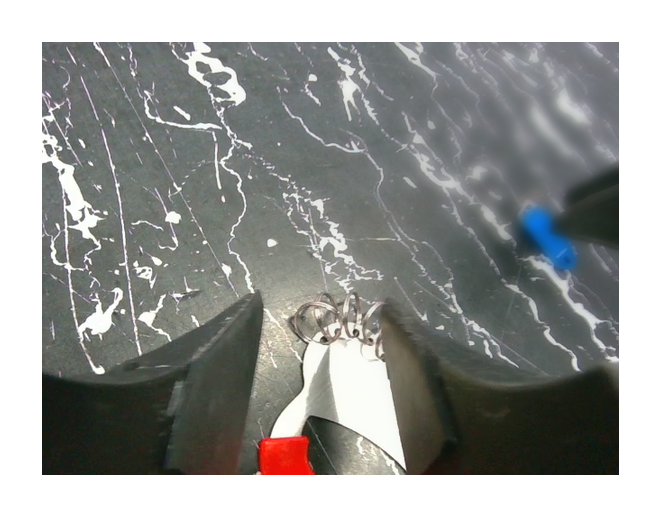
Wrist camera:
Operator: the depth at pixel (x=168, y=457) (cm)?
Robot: 6.8
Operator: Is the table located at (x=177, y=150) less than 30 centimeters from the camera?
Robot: Yes.
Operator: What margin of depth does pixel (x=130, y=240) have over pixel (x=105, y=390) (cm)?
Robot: 11.4
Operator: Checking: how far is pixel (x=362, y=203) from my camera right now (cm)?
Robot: 20.8
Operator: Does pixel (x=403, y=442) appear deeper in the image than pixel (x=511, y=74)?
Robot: No.
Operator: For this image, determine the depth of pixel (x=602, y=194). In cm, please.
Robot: 20.6
